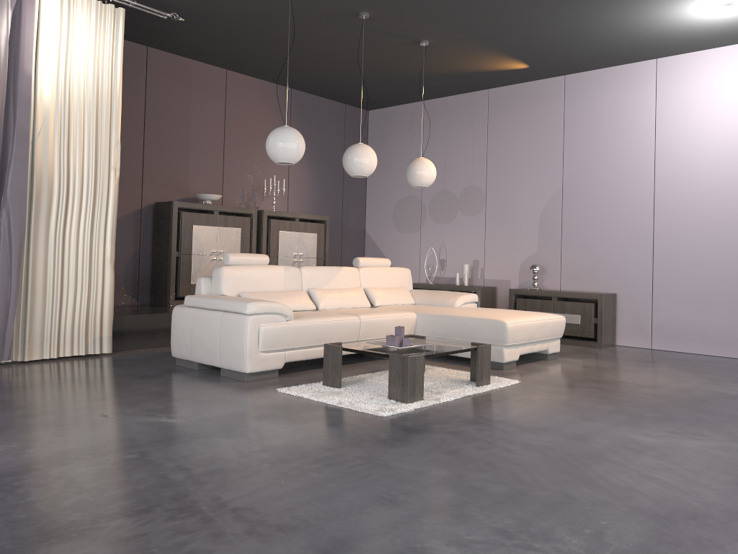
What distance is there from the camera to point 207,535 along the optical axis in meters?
1.89

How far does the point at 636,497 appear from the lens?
2.31 m

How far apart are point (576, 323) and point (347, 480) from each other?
4.80 metres

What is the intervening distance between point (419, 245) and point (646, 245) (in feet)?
9.66

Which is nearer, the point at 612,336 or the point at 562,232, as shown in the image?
the point at 612,336

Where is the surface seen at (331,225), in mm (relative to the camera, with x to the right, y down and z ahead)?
(-508, -273, 8731)

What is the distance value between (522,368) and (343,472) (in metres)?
2.96

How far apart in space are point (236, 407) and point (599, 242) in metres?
4.81

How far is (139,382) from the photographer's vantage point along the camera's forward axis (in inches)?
162

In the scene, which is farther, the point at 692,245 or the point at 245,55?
the point at 245,55

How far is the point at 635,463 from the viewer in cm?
271

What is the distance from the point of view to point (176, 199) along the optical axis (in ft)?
22.8

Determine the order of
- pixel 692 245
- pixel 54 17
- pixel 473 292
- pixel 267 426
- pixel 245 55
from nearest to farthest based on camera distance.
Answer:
pixel 267 426
pixel 54 17
pixel 692 245
pixel 245 55
pixel 473 292

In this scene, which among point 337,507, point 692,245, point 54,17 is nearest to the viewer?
point 337,507

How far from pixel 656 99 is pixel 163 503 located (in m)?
6.26

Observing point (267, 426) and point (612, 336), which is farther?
point (612, 336)

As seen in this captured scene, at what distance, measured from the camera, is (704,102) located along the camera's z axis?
6.30m

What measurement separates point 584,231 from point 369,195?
3258 mm

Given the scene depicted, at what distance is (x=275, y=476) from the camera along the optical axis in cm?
242

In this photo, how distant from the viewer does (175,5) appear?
5565mm

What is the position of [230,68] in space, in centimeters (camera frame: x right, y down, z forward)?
(-160, -204, 740)

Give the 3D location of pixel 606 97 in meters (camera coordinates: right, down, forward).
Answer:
(2.59, -1.61, 6.95)

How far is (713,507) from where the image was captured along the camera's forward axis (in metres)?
2.23
